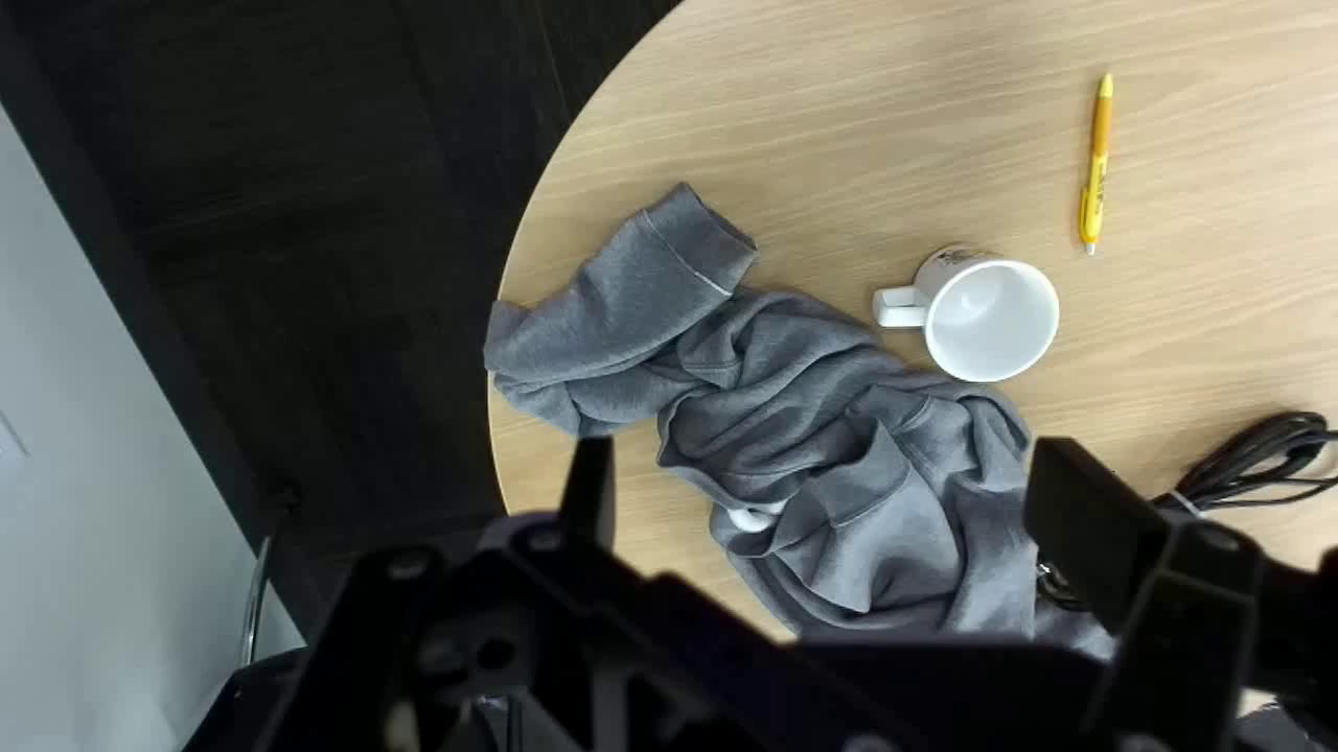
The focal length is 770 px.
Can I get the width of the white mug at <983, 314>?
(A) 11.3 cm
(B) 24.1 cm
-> A
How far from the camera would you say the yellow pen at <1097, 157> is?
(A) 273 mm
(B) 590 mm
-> B
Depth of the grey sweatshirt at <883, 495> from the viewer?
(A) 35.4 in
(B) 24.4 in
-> B
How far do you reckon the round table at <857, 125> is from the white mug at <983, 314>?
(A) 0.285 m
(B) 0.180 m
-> B
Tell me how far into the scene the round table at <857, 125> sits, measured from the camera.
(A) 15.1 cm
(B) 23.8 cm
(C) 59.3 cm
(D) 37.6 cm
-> C
